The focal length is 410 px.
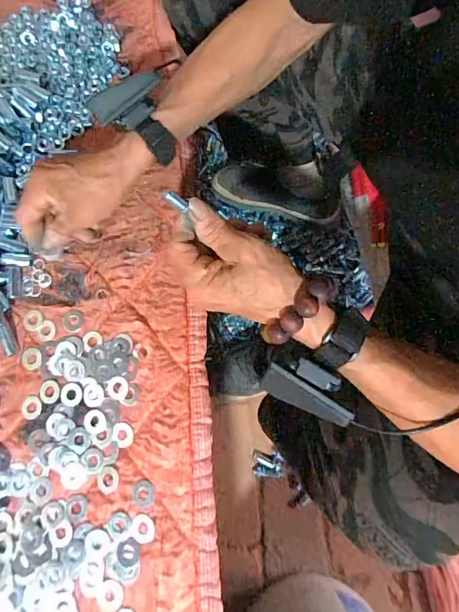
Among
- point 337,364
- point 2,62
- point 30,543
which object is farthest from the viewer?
point 2,62

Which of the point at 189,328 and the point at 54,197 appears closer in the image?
the point at 54,197

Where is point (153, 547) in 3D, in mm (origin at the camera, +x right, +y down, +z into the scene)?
(-71, 206, 413)

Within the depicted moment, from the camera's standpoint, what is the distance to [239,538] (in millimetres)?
852

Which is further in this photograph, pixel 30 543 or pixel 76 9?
pixel 76 9

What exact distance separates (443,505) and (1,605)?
0.377 meters

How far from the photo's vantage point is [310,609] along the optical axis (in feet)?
2.494

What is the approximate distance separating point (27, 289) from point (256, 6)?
0.368m

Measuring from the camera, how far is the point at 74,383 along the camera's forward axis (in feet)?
1.378

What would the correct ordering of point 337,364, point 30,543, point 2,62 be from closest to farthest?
point 337,364
point 30,543
point 2,62

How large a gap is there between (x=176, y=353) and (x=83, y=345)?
9.7 cm

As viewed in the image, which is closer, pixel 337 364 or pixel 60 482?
pixel 337 364

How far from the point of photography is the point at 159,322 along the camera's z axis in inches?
16.96

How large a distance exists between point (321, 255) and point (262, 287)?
1.768ft

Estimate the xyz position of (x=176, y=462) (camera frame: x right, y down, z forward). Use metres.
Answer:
(-0.052, 0.138, 0.419)

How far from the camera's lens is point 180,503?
418 millimetres

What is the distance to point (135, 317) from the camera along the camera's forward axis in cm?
42.9

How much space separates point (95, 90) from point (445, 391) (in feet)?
1.562

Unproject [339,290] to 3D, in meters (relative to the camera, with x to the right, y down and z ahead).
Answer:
(0.220, -0.044, 0.863)

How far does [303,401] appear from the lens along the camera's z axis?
0.351m

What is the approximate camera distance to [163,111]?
347mm

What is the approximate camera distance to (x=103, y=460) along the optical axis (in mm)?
417

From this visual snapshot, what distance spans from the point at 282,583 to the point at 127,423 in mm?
559
